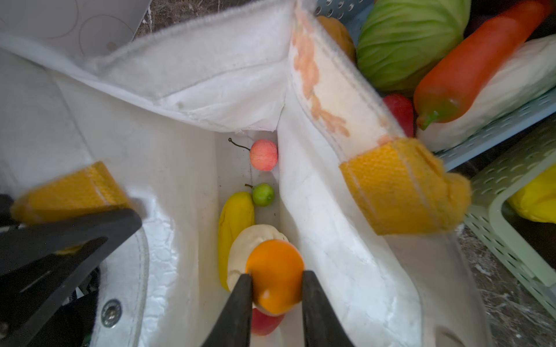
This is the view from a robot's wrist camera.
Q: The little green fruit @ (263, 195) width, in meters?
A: The little green fruit @ (263, 195): about 0.030 meters.
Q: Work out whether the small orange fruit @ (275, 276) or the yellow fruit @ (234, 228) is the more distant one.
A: The more distant is the yellow fruit.
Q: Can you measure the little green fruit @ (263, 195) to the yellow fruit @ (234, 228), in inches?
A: About 2.1 inches.
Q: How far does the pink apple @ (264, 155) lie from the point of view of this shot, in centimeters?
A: 24.9 centimeters or so.
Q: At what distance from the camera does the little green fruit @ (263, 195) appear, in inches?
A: Close to 10.1 inches.
